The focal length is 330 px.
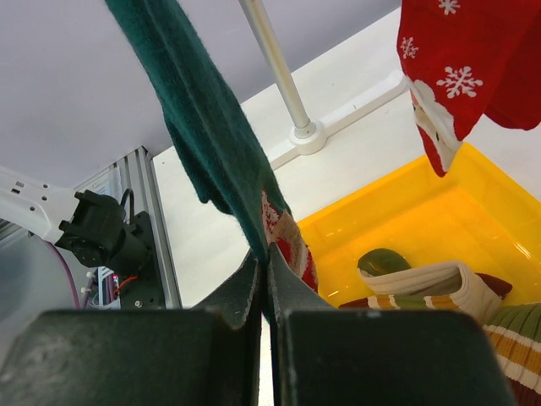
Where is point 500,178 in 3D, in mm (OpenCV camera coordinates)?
(236, -25, 334)

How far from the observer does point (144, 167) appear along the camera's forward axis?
702mm

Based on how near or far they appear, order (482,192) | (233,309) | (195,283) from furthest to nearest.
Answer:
1. (195,283)
2. (482,192)
3. (233,309)

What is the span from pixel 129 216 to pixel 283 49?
47.7cm

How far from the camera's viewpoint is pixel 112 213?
45.7cm

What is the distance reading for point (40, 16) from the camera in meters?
0.535

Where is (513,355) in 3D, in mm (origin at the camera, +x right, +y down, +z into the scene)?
(188, 117, 251)

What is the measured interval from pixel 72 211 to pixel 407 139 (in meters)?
0.470

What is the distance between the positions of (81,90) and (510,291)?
74.0 centimetres

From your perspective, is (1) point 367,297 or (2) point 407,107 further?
(2) point 407,107

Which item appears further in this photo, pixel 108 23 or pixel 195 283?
pixel 108 23

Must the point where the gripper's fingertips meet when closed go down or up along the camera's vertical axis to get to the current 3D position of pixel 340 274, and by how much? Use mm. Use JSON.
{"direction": "down", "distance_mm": 66}

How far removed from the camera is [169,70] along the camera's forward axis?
0.266ft

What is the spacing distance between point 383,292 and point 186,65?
12.03 inches

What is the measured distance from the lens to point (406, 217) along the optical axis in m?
0.410

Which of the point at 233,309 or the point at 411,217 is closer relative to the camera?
the point at 233,309

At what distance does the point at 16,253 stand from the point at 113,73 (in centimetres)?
44.6

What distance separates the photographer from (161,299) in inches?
18.72

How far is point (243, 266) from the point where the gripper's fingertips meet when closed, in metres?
0.036

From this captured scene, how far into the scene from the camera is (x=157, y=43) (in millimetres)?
77

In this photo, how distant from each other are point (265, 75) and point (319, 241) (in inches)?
19.01

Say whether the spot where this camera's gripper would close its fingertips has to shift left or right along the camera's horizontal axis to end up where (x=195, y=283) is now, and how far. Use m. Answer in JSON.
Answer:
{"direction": "left", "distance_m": 0.105}

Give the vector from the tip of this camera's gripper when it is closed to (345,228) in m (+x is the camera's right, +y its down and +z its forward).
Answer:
(0.097, 0.010, 0.261)

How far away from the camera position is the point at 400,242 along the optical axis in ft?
1.301

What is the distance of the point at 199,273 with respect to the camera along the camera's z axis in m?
0.491

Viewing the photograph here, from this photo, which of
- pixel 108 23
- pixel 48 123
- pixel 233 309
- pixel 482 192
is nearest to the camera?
pixel 233 309

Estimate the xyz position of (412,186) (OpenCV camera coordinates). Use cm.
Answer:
(17.2, -2.1, 39.4)
